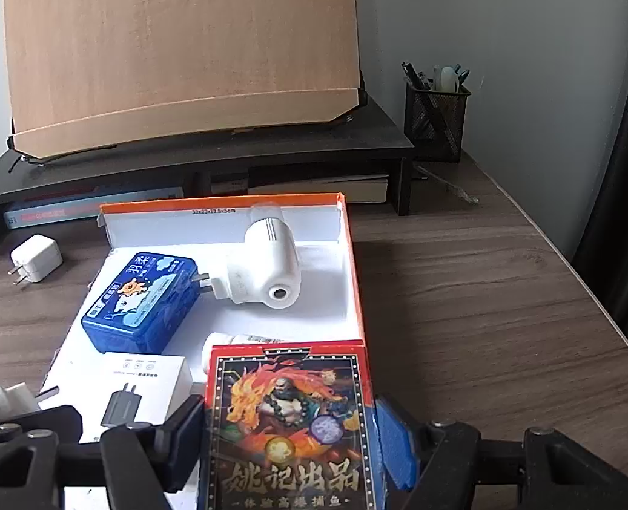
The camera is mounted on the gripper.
The depth of point (179, 296) is 12.8 inches.
Point (458, 394) lies at roughly 11.0 inches from the camera.
From the lens, point (559, 75) is about 24.1 inches away.
Point (370, 226) lies at a distance from point (458, 394) of about 8.3 inches.
The distance between the camera and point (493, 235) comes out to 17.3 inches.
Of point (399, 472) and point (99, 94), the one farther from the camera is point (99, 94).
From the viewpoint of this photo, point (370, 226) is 17.7 inches away.
